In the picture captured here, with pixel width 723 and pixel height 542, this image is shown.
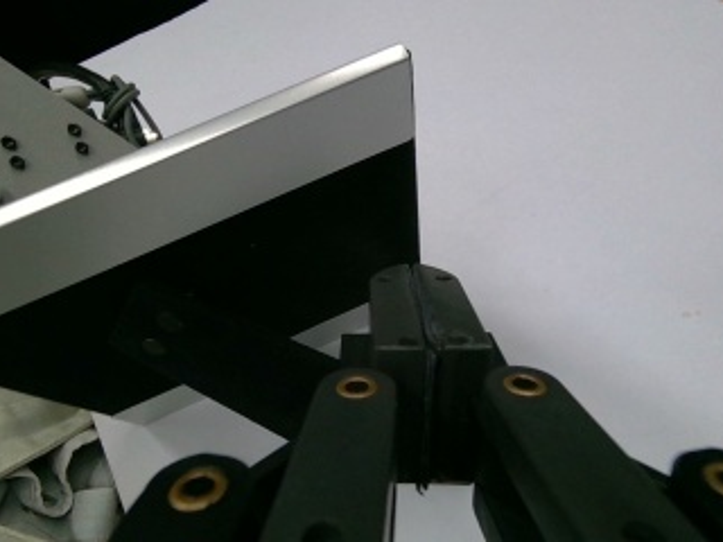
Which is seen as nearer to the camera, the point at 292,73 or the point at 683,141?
the point at 683,141

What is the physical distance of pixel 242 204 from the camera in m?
0.136

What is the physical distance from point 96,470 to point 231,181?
257 millimetres

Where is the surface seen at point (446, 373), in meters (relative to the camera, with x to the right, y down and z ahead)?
(0.013, 0.016, 0.076)

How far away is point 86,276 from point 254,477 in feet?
0.334

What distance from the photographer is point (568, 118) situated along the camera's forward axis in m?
0.321

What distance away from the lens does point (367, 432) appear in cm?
6.1

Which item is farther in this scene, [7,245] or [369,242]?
[369,242]

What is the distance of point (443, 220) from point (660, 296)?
0.391 ft

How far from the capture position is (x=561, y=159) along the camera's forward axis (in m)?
0.301

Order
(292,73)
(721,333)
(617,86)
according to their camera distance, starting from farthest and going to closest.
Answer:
(292,73) > (617,86) > (721,333)

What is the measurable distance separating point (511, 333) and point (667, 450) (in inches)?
3.08

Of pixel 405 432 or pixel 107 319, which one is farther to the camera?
pixel 107 319

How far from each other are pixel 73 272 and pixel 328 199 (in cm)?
7.3

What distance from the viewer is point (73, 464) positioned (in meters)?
0.297

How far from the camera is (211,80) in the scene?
45.3cm

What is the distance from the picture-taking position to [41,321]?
0.472ft

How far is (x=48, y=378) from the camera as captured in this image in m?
0.172

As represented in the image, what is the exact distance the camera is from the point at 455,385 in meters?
0.077

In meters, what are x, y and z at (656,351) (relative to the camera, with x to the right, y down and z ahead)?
(0.132, 0.036, 0.217)

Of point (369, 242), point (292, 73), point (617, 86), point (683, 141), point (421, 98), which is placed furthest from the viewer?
point (292, 73)

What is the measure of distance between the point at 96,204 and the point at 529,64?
343mm

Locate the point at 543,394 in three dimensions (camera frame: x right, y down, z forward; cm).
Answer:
(2.5, 1.7, 6.8)
